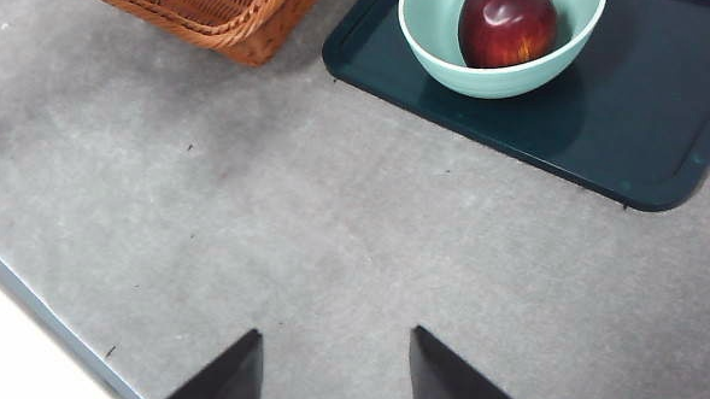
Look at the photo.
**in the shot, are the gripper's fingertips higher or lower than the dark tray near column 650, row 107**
lower

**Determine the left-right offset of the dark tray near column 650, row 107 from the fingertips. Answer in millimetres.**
right by 191

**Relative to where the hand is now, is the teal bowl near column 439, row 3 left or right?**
right

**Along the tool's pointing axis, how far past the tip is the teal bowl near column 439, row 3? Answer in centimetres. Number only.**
29.3

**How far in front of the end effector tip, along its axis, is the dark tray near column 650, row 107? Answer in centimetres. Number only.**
22.7

